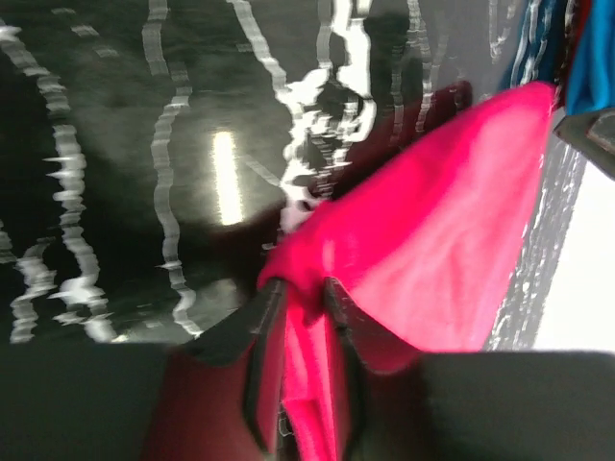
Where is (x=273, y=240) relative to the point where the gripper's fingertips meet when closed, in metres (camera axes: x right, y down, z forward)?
(-0.013, -0.016, 0.013)

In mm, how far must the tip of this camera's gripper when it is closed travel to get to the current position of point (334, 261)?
15

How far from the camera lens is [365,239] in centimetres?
16.2

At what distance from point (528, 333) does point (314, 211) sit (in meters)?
0.641

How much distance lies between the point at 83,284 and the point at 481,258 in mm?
225

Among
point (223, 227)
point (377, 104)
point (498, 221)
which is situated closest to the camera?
point (223, 227)

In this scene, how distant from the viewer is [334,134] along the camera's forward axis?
170mm

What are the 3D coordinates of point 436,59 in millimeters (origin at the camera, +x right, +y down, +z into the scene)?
(72, -98, 208)

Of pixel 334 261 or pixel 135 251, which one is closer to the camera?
pixel 135 251

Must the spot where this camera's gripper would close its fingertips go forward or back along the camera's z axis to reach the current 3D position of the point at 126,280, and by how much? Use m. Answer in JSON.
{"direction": "back", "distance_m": 0.027}

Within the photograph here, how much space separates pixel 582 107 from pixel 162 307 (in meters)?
0.418

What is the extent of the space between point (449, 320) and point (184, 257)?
179 millimetres

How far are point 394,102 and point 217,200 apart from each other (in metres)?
0.111

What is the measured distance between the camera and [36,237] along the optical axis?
0.331ft

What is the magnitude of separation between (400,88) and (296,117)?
0.073 m

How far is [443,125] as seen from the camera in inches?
8.49

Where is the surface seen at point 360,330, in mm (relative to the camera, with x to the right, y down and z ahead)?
(12, 23, 89)

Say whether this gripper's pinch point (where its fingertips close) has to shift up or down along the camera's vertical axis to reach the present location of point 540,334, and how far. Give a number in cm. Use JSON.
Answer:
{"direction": "down", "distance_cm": 18.2}

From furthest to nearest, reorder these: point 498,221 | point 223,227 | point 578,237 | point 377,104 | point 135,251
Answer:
point 578,237
point 498,221
point 377,104
point 223,227
point 135,251

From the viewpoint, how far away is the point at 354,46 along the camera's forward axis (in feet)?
0.531

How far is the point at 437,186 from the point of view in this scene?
189mm

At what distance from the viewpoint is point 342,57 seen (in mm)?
159

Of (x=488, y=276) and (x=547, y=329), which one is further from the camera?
(x=547, y=329)

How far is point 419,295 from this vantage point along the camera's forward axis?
0.210m

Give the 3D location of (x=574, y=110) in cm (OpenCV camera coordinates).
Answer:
(26.2, -12.2, 36.6)

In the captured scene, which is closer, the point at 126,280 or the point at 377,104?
the point at 126,280

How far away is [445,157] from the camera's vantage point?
0.197m
